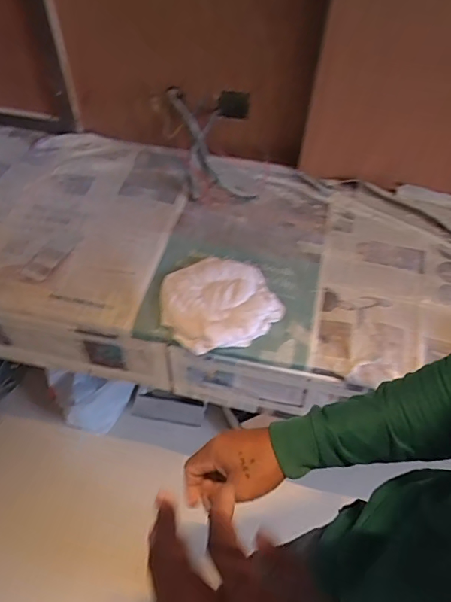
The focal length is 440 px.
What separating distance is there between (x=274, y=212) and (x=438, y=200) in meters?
0.33

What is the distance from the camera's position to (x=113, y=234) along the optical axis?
0.85 metres

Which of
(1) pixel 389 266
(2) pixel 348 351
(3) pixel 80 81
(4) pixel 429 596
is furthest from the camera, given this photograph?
(3) pixel 80 81

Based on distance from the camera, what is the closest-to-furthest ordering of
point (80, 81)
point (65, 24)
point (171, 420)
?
point (65, 24) → point (80, 81) → point (171, 420)

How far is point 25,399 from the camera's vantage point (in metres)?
1.46

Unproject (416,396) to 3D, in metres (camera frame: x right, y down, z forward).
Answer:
(0.190, 0.095, 0.440)

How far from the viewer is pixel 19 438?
144.1 cm

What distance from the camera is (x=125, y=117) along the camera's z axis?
104.3cm

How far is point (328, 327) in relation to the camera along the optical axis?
73.9cm

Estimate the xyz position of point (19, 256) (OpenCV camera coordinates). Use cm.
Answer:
(-38.3, -8.2, 81.7)

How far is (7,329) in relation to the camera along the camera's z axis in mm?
825

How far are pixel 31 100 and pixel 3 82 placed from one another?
0.07m

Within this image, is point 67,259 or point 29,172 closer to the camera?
point 67,259

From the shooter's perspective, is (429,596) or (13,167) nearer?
(429,596)

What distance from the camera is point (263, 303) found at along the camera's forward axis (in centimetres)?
74.9

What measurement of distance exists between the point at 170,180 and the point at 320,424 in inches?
27.58

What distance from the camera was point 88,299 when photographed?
2.504ft

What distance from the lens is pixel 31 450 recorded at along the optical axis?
1441mm

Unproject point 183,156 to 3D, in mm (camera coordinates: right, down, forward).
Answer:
(-94, -325, 994)

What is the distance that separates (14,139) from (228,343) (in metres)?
0.75

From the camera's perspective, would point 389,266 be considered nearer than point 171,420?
Yes

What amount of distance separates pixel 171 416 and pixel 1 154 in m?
0.84

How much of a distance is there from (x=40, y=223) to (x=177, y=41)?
1.528 ft
